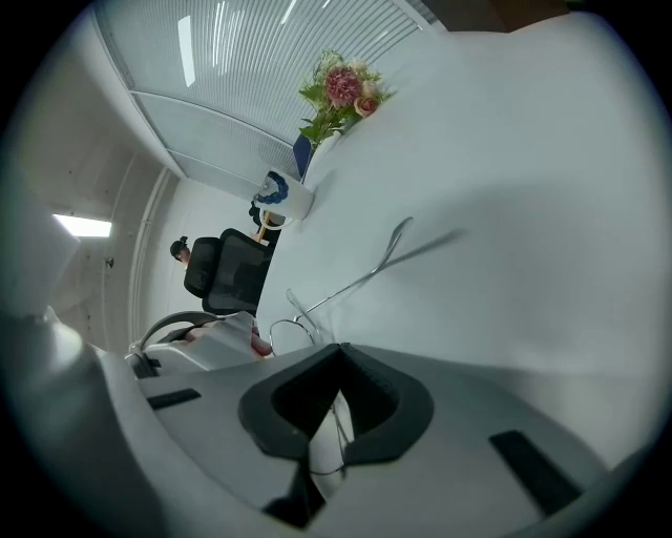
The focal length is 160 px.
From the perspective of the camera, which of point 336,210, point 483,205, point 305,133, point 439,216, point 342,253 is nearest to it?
point 483,205

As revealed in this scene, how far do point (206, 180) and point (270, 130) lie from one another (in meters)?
2.11

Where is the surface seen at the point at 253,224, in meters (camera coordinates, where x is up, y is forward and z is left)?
(0.862, 2.946, 1.749)

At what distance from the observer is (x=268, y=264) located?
0.95 m

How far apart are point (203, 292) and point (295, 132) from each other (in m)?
1.20

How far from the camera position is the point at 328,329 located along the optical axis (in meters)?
0.14

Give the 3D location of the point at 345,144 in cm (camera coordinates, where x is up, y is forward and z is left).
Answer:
(22.0, 24.5, -1.1)

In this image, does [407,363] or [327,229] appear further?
[327,229]

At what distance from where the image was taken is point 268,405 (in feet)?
0.15

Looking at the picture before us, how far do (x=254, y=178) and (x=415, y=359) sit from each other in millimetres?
2344

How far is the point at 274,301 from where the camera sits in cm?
30.8

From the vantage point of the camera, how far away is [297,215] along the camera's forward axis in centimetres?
28.5

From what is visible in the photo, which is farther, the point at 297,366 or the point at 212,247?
the point at 212,247

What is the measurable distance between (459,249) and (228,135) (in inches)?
69.90

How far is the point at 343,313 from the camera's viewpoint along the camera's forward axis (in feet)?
0.41

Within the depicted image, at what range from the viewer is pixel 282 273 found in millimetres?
308

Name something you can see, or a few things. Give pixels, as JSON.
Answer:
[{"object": "glasses", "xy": [379, 264]}, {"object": "wire", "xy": [335, 417]}]

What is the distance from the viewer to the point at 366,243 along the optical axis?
0.13m
